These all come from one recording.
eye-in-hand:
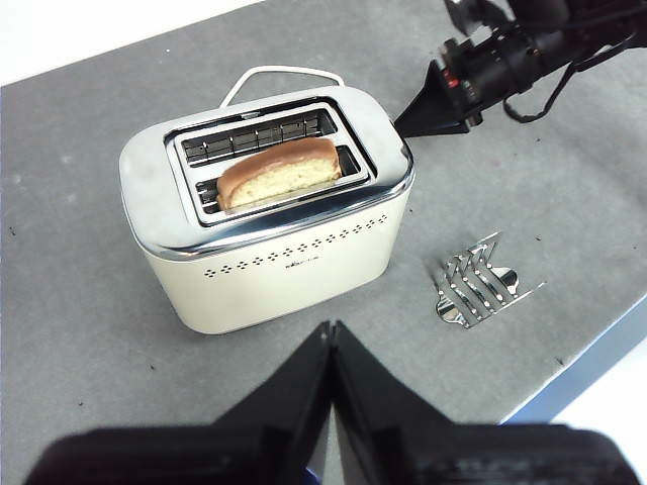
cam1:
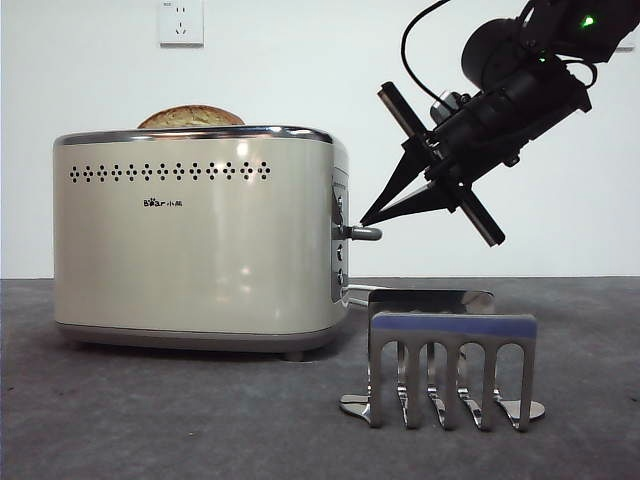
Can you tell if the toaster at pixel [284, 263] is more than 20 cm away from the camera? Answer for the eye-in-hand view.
yes
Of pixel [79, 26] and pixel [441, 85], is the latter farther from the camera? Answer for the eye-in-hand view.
no
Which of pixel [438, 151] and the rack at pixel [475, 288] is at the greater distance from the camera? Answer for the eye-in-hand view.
pixel [438, 151]
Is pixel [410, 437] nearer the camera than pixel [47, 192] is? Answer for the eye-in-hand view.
yes
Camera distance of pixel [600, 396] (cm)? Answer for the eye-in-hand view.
48.9 cm
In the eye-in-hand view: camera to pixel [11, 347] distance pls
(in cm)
48.6 cm
